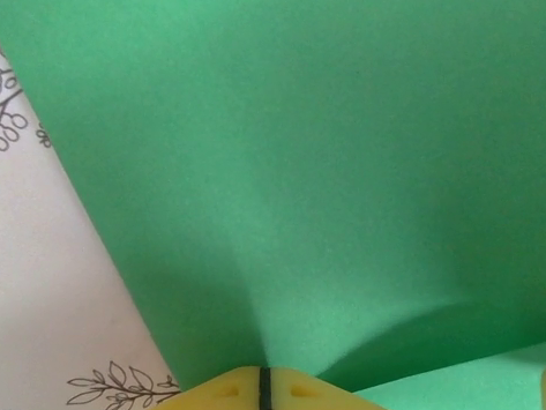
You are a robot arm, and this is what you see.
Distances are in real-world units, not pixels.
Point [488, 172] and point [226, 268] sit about 2.4 inches from each other.
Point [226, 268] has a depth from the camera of 3.3 inches.
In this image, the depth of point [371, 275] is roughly 3.7 inches.
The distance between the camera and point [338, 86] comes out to 3.4 inches.
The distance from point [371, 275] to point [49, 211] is 2.5 inches.
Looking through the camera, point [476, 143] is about 3.8 inches away.
